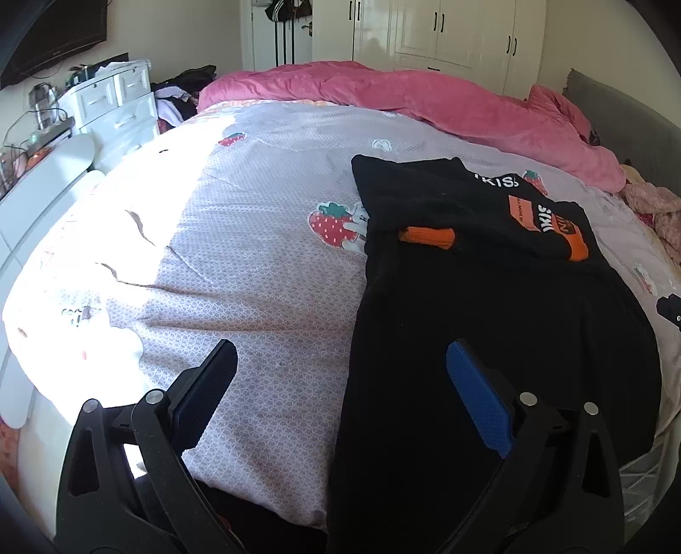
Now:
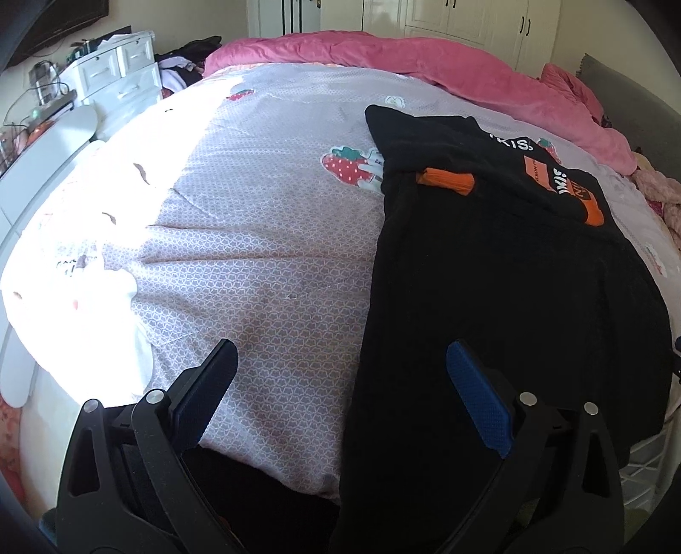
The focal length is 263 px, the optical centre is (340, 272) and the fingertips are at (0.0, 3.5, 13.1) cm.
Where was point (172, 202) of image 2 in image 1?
[169, 262]
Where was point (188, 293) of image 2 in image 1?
[190, 357]
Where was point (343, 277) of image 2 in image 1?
[326, 346]
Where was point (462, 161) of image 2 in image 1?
[444, 216]
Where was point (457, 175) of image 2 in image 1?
[438, 231]
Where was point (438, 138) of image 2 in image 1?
[421, 191]
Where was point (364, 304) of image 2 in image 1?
[344, 371]
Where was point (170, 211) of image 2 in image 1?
[167, 271]
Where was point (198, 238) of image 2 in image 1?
[196, 305]
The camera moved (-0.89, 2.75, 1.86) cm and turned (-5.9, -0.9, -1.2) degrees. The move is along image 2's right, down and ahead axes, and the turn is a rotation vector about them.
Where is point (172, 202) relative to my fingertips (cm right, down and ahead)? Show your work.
Match in image 1: (169, 262)
Lens distortion: too large to triangulate
Depth by eye ≈ 19.4 cm
Right of the camera ≈ -15.0 cm
Down from the camera ≈ -6.2 cm
From the fingertips = (right, down, depth) - fingertips = (-15.0, -6.2, 19.4) - (0.0, 3.5, 13.1) = (-15.0, -9.7, 6.3) cm
Between the fingers? no
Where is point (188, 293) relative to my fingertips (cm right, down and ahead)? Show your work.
Match in image 1: (190, 357)
Lens distortion: too large to triangulate
Depth by eye ≈ 13.9 cm
Right of the camera ≈ -9.1 cm
Down from the camera ≈ 1.3 cm
From the fingertips = (right, down, depth) - fingertips = (-9.1, 1.3, 13.9) - (0.0, 3.5, 13.1) = (-9.1, -2.2, 0.8) cm
Between the fingers? no
